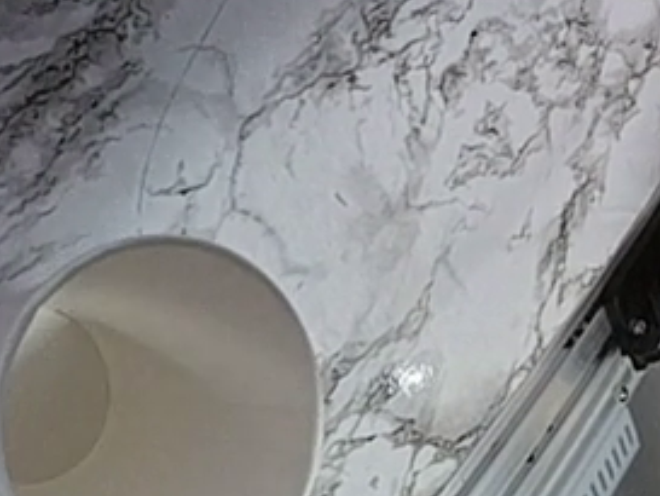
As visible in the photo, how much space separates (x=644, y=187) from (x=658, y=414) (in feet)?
0.544

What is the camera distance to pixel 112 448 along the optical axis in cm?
26.7

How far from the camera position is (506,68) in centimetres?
45.8

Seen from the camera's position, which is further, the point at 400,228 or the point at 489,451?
the point at 489,451

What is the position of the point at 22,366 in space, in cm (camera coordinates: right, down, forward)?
(-10.4, 3.9, 26.2)

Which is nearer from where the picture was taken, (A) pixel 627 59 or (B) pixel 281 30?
(B) pixel 281 30

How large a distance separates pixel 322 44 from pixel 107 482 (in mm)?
216

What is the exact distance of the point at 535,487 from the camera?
0.448 meters

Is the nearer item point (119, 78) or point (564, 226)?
point (119, 78)

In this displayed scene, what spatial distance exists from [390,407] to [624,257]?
23.8 centimetres

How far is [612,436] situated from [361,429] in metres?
0.228

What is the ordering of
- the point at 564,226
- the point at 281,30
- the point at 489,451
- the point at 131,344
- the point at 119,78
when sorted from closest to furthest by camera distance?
1. the point at 131,344
2. the point at 119,78
3. the point at 281,30
4. the point at 489,451
5. the point at 564,226

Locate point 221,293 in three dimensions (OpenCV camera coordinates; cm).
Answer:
(-2.8, 1.2, 21.0)

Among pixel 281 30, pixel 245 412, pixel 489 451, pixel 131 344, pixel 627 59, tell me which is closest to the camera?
pixel 245 412

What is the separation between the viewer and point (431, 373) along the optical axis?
1.303 ft

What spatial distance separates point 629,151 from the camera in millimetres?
544

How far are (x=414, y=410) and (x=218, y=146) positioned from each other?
0.158 m

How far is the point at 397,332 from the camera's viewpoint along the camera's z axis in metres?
0.384

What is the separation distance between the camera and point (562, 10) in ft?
1.655

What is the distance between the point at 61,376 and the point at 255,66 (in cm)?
15.3

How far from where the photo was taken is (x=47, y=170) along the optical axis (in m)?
0.280

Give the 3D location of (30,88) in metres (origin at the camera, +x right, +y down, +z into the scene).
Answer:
(-0.107, -0.058, 0.277)

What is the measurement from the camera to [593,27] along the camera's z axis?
1.729ft
